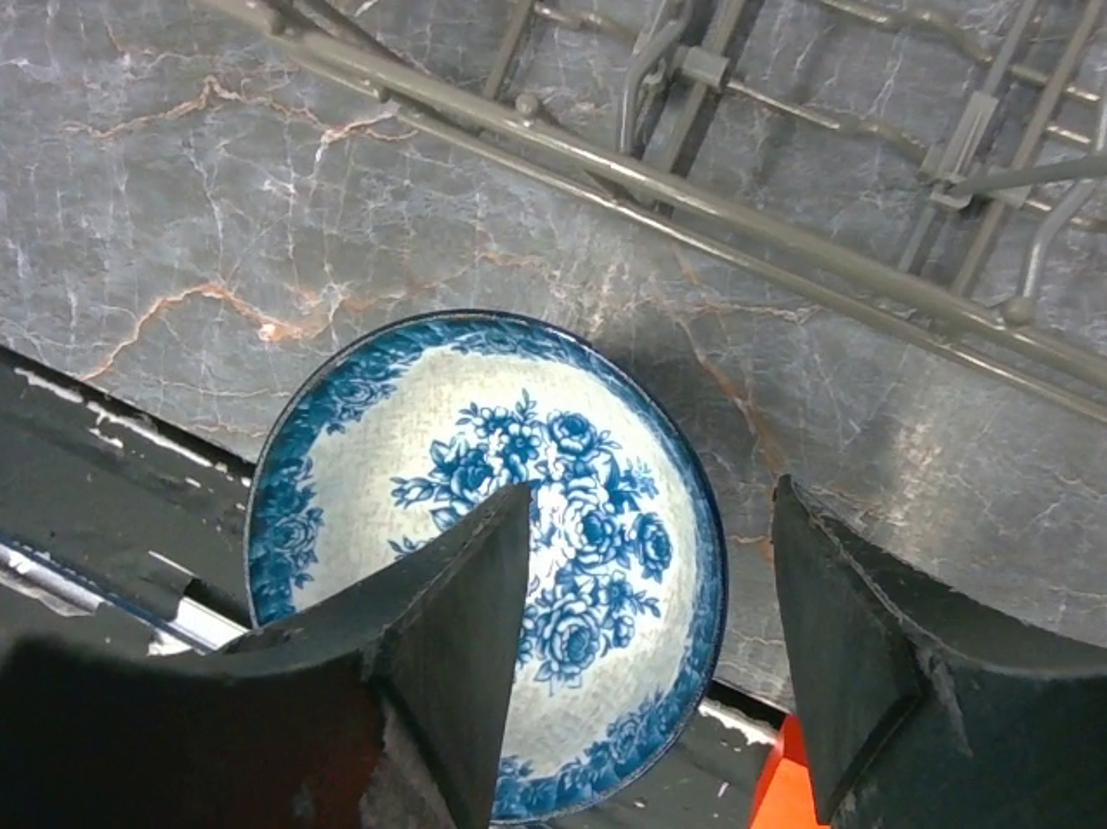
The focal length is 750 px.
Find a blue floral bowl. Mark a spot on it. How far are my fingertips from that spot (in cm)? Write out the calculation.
Where the fingertips would meet: pixel (651, 500), depth ≈ 15.0 cm
Blue floral bowl: pixel (448, 448), depth ≈ 21.3 cm
Forward = object depth - fingertip depth = 21.3 - 15.0 = 6.3 cm
Right of the fingertips ≈ -5.8 cm
Down from the fingertips ≈ -0.7 cm
Straight-line distance = √(forward² + right² + down²) = √(6.3² + (-5.8)² + (-0.7)²) = 8.6 cm
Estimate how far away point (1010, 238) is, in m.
0.195
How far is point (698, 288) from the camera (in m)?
0.214
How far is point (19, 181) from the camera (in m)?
0.261
